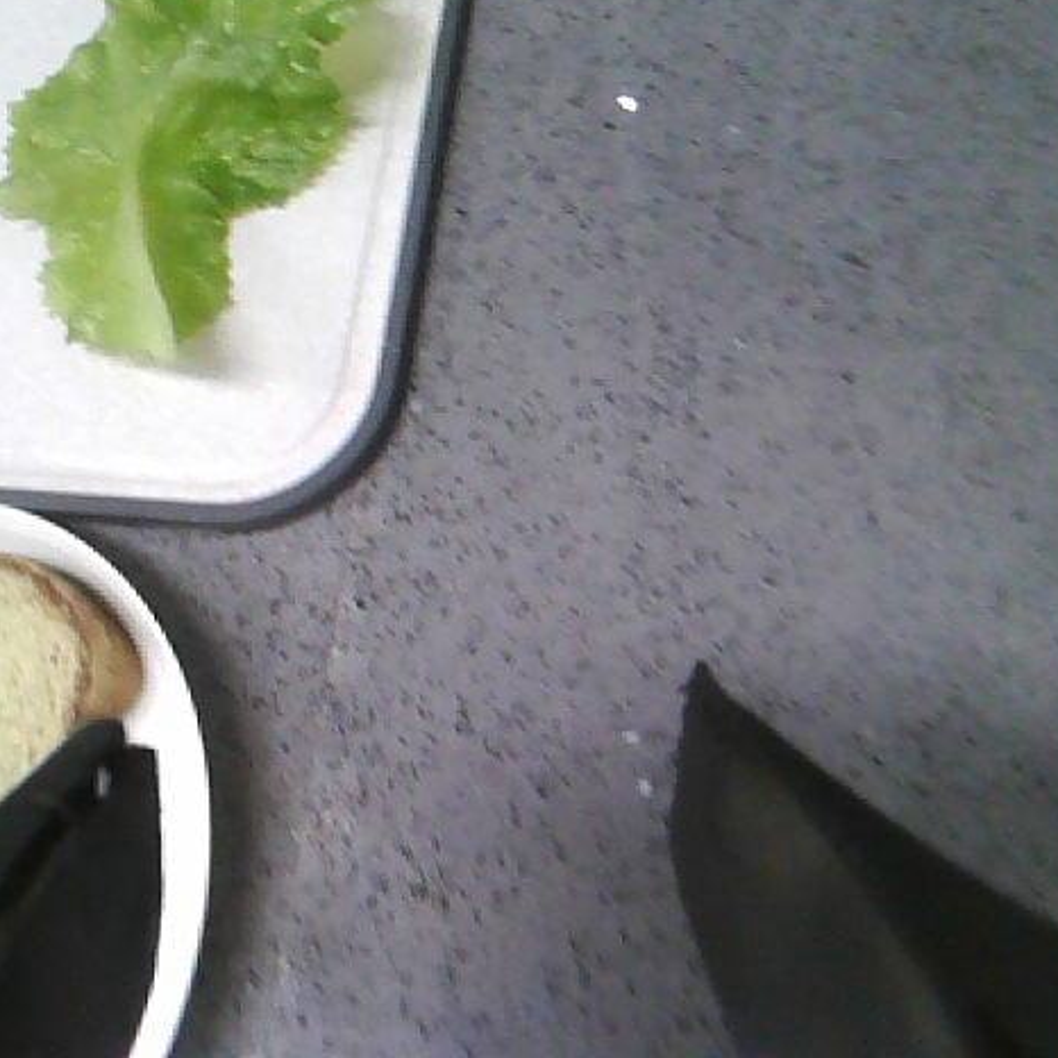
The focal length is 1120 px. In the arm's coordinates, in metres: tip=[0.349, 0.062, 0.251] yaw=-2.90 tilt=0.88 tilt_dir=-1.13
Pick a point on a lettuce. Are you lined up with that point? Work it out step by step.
Lettuce: at (180, 150)
Where the gripper would land, going straight down: (574, 947)
Offset right in the picture ≈ -0.092 m
Offset up in the picture ≈ 0.219 m
Picture right, in the arm's axes = (cos(yaw), sin(yaw)) = (cos(-2.90), sin(-2.90)) = (-0.971, -0.239)
Picture up, in the arm's axes = (-sin(yaw), cos(yaw)) = (0.239, -0.971)
Move = offset right · picture right + offset up · picture up = -0.092 · (-0.971, -0.239) + 0.219 · (0.239, -0.971) = (0.142, -0.191) m
Target = tip + move = (0.349, 0.062) + (0.142, -0.191) = (0.491, -0.129) m
Length of the move = √(0.142² + (-0.191)²) = 0.238 m
Lined up (within 0.02 m)? 0.238 ≥ 0.02, so no
